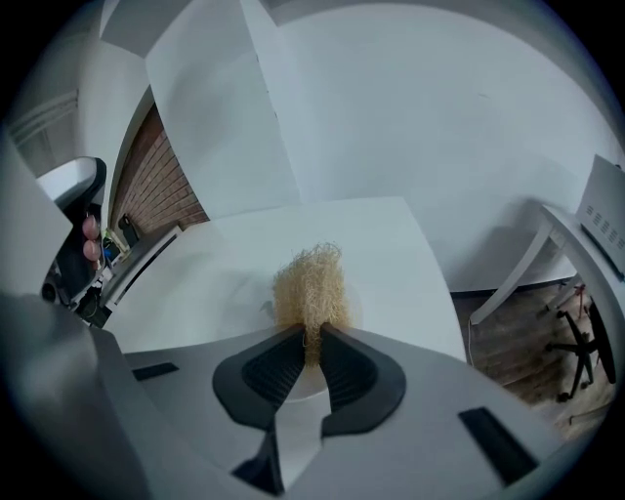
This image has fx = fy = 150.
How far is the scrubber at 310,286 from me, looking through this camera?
114 millimetres
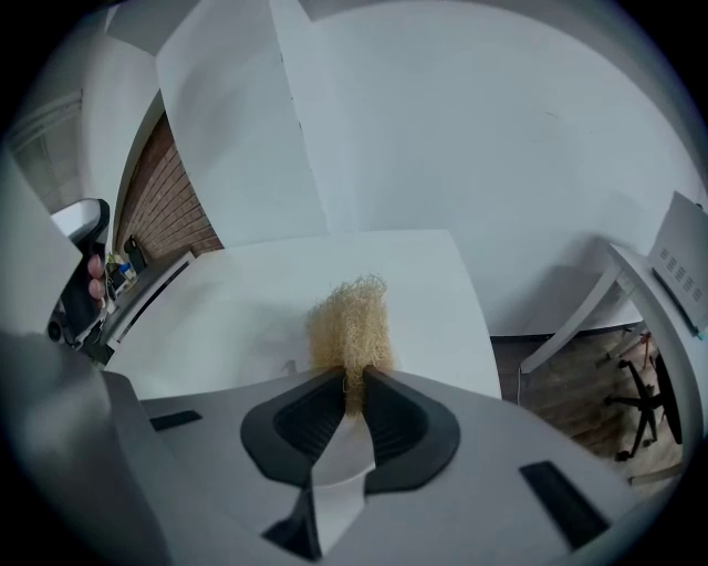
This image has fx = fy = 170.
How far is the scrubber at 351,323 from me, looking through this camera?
112 millimetres
